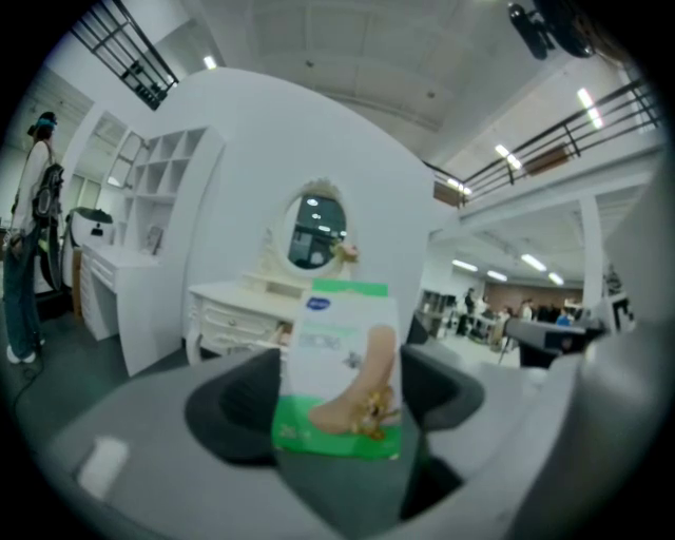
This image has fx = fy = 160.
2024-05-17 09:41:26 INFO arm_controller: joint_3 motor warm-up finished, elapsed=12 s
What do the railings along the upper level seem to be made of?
The railings seem to be made of dark metal.
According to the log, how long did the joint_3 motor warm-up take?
The joint_3 motor warm-up took 12 s.
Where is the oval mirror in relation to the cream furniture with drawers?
On top of it
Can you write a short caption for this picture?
A gripper holds a green and white packet in a bright, open room with white furniture.
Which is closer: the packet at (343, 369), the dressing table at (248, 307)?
the packet
